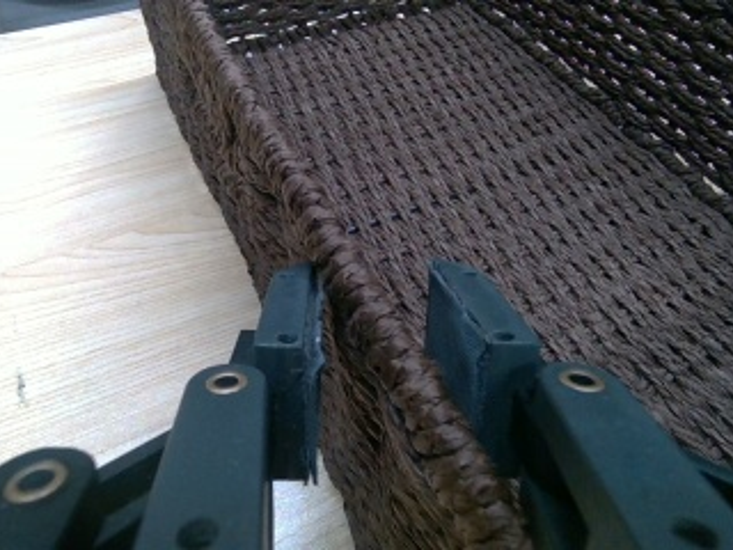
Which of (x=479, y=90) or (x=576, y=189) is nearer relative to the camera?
(x=576, y=189)

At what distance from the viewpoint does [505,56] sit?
339 mm

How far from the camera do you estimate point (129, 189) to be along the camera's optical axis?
260 mm

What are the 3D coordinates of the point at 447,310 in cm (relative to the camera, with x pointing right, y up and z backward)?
(1.5, -0.7, -9.4)

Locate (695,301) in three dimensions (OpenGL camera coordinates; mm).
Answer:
(143, -12, -231)

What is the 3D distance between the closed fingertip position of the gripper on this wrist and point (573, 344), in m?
0.14

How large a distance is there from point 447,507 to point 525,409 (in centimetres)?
1.8

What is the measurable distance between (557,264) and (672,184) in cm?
9.0

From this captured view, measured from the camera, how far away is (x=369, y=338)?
0.09 metres

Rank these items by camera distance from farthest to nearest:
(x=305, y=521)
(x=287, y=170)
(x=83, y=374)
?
(x=83, y=374) → (x=305, y=521) → (x=287, y=170)

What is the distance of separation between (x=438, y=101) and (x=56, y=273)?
0.23m

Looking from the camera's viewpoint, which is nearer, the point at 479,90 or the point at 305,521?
the point at 305,521

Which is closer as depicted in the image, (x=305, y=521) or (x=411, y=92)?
(x=305, y=521)

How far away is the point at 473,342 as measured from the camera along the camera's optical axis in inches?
3.24

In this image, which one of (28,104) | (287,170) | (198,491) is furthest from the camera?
(28,104)

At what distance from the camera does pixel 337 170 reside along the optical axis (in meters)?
0.27

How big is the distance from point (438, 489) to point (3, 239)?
9.92 inches

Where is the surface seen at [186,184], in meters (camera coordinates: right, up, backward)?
(-0.100, 0.050, -0.267)

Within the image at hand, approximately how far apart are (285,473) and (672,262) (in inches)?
8.97

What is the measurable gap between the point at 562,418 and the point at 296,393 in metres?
0.04

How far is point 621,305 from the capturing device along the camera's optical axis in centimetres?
22.7

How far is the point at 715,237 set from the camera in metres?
0.25

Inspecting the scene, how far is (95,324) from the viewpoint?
208 millimetres

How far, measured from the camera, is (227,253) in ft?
0.79

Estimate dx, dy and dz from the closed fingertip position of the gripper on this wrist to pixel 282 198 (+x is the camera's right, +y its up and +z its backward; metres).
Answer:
(-0.020, 0.026, -0.006)

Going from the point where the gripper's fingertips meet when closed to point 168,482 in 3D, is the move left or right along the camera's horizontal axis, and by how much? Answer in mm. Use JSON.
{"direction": "left", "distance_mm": 21}

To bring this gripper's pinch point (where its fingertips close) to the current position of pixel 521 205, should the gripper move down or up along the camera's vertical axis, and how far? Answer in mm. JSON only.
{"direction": "up", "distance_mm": 43}
